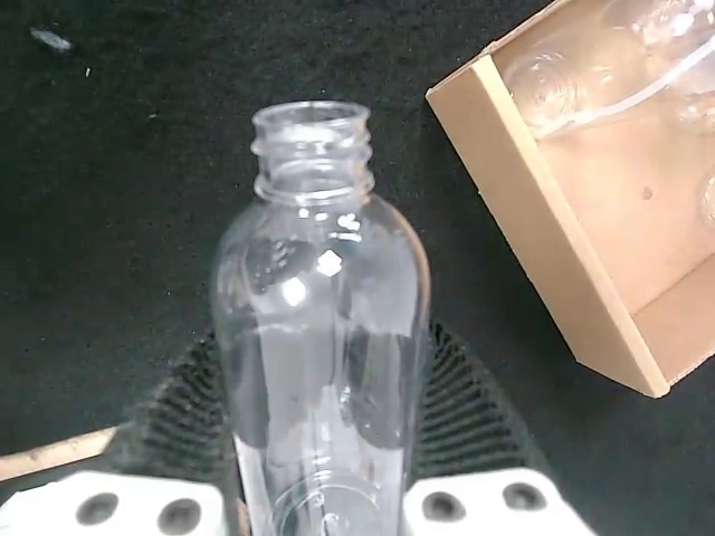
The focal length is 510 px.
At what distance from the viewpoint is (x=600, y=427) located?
10.27 inches

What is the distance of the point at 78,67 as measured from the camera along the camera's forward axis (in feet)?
0.647

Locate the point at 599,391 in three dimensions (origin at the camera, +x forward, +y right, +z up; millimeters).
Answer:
(259, 126, -66)

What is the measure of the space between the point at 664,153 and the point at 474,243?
0.355ft

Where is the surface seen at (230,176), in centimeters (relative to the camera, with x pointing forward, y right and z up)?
(21.2, -5.1, 3.5)

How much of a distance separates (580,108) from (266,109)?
0.146 m

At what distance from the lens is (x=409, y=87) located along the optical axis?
0.223 meters

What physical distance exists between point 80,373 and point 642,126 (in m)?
0.278

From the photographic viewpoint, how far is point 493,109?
7.02 inches

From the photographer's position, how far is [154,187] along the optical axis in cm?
20.7

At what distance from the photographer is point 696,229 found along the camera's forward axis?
26.0 cm

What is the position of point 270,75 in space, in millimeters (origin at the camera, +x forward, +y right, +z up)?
(211, -34, 77)

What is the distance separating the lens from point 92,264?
20.5 centimetres

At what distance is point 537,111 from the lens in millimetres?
236

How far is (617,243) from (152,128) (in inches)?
8.71

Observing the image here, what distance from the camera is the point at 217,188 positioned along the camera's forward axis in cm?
21.1

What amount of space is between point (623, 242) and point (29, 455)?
0.285 meters

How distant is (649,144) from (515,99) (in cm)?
7.5
